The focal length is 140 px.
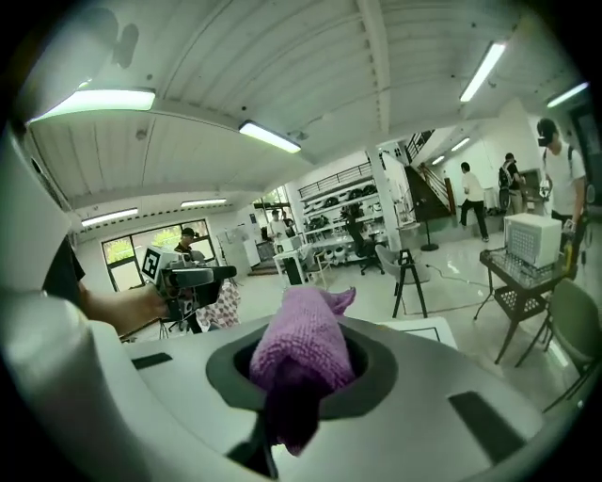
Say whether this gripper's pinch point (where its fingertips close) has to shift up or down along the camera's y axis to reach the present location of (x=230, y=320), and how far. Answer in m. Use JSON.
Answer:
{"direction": "down", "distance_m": 1.070}

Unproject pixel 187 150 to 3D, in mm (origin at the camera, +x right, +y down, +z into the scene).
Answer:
(-1916, -1535, 1678)

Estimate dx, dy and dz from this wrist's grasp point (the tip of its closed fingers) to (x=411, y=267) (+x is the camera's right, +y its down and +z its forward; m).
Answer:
(1.029, 0.175, 1.066)

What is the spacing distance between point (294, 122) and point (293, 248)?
247.8 centimetres

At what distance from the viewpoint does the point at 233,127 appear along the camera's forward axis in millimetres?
1466

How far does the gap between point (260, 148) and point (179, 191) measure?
201.3 centimetres

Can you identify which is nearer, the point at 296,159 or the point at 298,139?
the point at 298,139

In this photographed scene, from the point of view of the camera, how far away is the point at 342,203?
10.474 ft

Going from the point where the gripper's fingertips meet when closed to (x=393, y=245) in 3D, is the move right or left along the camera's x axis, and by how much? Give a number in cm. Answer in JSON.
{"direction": "right", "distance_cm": 208.7}

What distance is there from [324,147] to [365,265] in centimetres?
309.2

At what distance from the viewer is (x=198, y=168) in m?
2.30

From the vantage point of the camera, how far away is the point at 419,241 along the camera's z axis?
10.427ft

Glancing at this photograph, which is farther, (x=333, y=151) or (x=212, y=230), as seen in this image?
(x=212, y=230)

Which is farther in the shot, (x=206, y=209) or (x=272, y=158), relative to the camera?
(x=206, y=209)

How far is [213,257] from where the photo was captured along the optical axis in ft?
16.18

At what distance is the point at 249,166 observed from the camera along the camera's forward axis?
119.90 inches

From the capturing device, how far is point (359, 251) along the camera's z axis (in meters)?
2.88

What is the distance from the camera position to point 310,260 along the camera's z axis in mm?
3561

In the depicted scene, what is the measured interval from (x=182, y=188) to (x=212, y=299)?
3.62 meters

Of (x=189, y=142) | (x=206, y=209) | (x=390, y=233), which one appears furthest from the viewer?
(x=206, y=209)

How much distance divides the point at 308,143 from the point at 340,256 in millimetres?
2828

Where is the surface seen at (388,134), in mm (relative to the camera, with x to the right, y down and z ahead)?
(2067, -2711, 2687)

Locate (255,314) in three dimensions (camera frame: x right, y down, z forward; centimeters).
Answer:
(-93.4, 133.3, 244.1)

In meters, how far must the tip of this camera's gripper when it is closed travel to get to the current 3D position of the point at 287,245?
3.10

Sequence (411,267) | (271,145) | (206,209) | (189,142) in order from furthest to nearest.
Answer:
(206,209) > (271,145) > (189,142) > (411,267)

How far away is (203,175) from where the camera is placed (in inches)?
103.00

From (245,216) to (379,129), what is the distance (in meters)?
5.85
